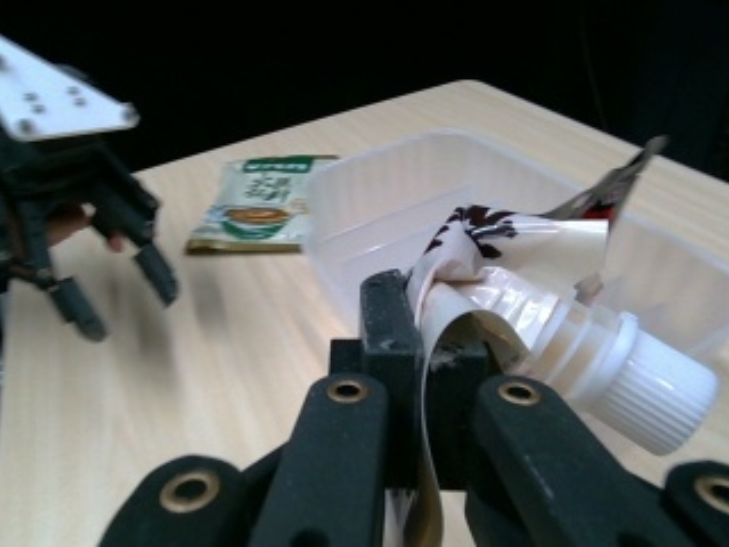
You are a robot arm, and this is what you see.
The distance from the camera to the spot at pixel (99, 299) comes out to 395 mm.
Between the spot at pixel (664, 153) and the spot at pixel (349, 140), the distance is 1164 mm.
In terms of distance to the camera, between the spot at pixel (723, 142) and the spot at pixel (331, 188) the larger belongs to the spot at pixel (723, 142).
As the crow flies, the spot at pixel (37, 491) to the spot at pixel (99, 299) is 163 mm.
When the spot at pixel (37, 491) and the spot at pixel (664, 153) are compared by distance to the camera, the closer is the spot at pixel (37, 491).
